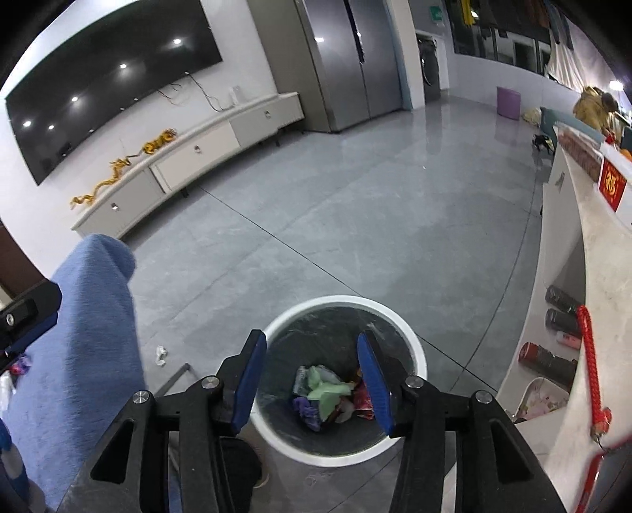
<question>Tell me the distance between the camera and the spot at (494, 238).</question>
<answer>about 26.9 in</answer>
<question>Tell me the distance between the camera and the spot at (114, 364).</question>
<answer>about 8.3 in</answer>
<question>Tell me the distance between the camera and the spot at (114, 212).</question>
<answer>about 42.0 in</answer>
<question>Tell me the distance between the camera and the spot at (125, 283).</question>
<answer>about 14.6 in</answer>
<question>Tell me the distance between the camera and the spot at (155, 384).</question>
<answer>about 24.1 in</answer>
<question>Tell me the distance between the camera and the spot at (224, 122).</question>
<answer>about 50.0 in</answer>
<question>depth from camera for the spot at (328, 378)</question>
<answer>about 16.5 in</answer>
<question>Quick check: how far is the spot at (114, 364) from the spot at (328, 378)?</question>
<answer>about 13.9 in</answer>
